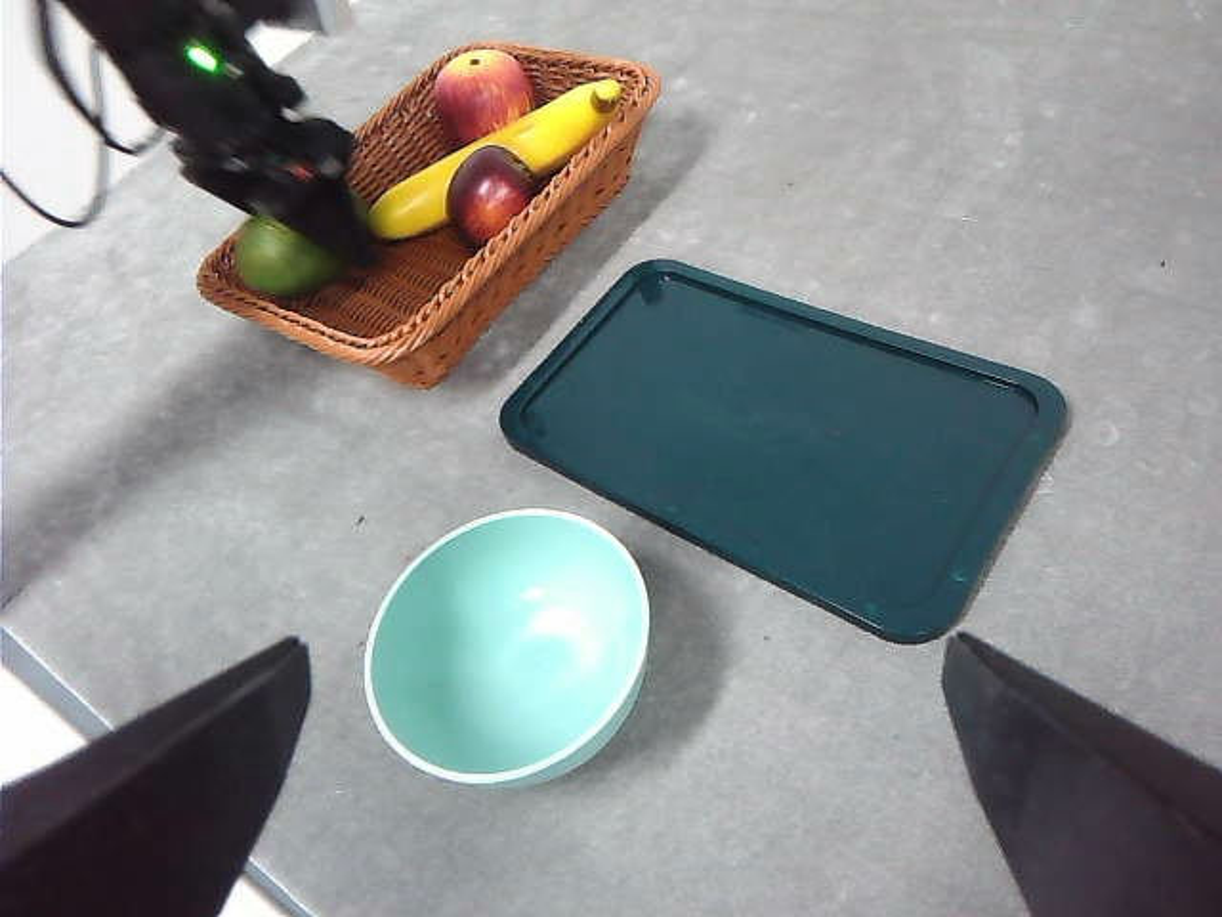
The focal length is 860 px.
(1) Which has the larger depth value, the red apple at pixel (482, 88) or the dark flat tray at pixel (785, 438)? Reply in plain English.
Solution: That's the red apple.
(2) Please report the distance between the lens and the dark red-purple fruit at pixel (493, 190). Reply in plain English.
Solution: Estimated at 53.4 centimeters.
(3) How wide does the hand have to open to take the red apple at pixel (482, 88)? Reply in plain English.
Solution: Around 6.4 centimeters across.
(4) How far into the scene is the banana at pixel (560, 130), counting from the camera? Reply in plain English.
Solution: Depth: 56.4 centimeters.
